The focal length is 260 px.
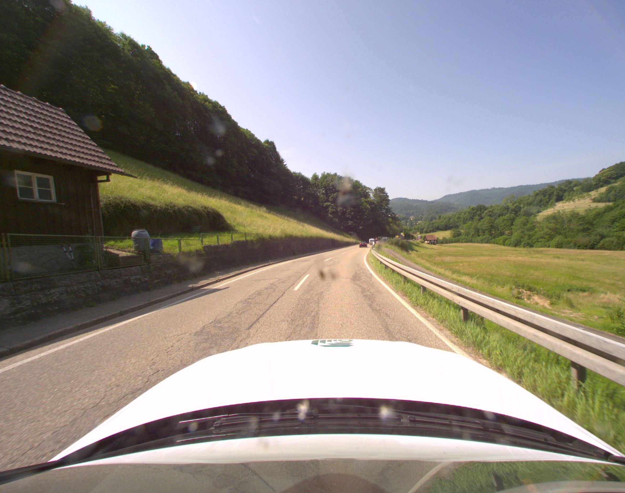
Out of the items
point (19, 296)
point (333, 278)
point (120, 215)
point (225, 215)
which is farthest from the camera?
point (225, 215)

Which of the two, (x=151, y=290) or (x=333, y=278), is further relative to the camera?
(x=333, y=278)

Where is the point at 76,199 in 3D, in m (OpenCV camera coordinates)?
(-7.43, -1.48, 8.59)

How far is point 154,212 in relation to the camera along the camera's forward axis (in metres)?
15.6

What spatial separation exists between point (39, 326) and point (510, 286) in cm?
3485

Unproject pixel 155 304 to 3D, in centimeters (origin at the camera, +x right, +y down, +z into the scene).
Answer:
(-424, 155, 731)

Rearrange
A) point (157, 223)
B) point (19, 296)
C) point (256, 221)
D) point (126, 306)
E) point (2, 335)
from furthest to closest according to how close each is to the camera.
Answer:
point (256, 221)
point (157, 223)
point (126, 306)
point (19, 296)
point (2, 335)

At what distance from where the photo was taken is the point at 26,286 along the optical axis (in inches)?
218

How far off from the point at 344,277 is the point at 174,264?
6.86 meters

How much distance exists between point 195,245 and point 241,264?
5.25 m

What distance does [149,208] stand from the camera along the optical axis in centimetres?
1532

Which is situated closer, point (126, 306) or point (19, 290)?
point (19, 290)

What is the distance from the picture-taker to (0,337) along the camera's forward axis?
479cm

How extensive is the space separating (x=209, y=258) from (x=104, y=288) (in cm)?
664

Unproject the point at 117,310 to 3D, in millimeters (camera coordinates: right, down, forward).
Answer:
(-4563, 1491, 6363)

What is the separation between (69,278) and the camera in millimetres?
6459

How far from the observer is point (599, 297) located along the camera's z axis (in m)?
31.1

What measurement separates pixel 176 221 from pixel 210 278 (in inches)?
318

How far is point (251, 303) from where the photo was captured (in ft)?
21.9

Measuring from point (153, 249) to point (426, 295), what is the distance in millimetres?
9590

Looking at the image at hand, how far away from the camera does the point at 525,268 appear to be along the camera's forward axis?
5303cm

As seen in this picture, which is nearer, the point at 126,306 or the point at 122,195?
the point at 126,306

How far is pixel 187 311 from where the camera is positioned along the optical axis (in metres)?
6.34
